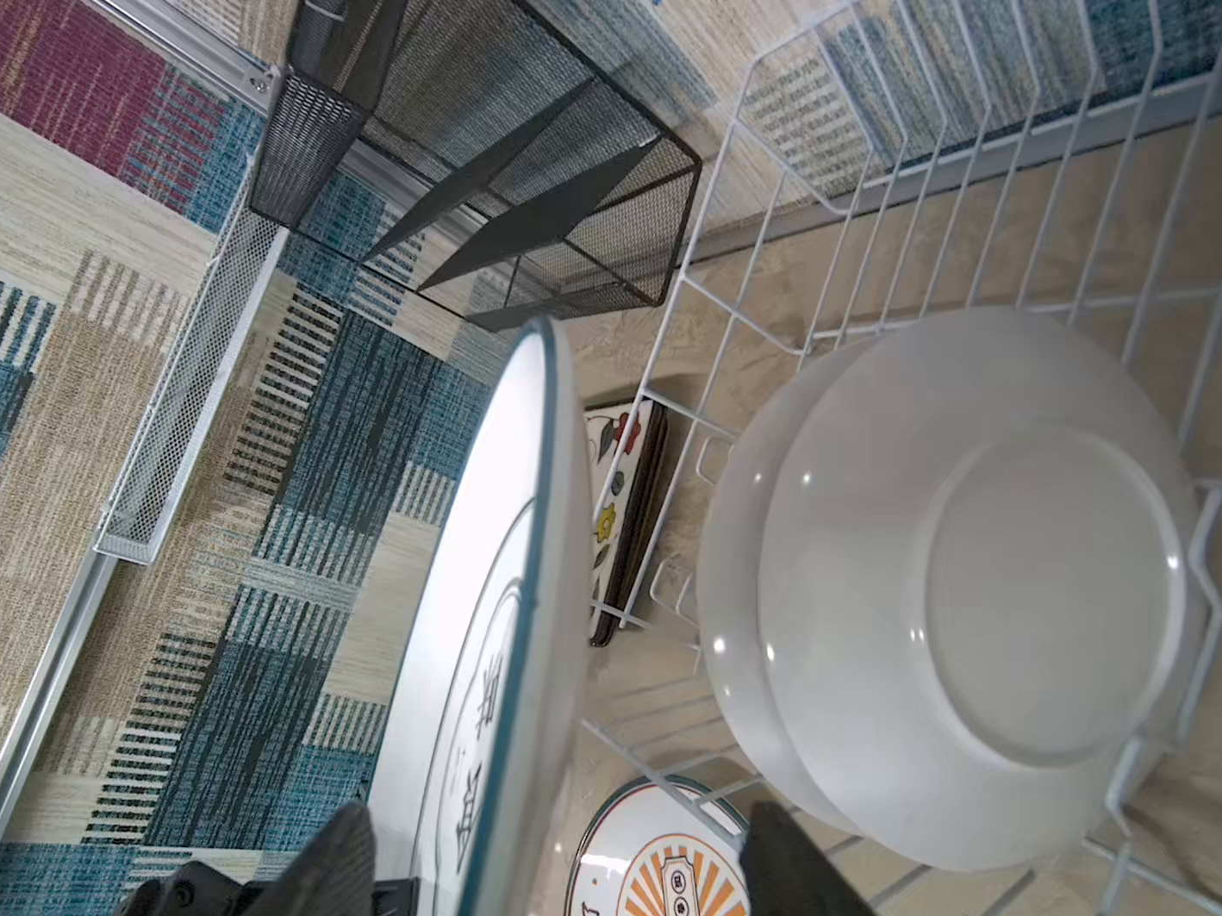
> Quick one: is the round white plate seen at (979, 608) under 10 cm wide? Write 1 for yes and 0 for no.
0
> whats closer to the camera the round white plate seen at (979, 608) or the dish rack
round white plate
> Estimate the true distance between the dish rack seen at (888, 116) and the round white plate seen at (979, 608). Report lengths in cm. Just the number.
37.3
